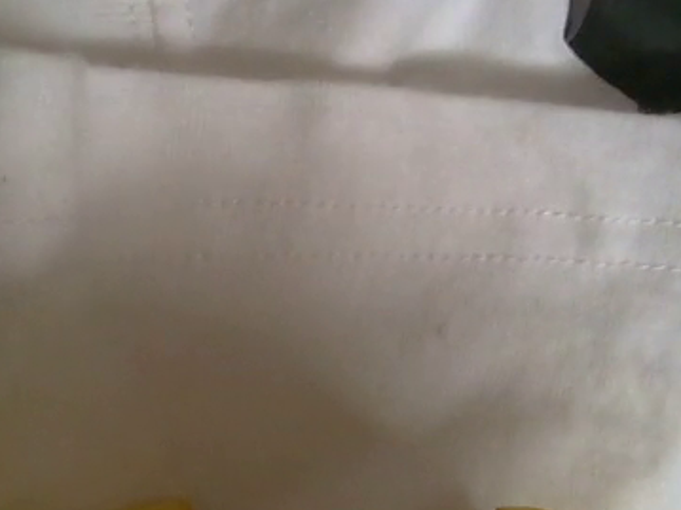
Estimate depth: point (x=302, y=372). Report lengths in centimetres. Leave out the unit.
9.7

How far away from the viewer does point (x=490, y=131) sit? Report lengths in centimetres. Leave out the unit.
10.6

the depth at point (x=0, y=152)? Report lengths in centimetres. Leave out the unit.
8.7

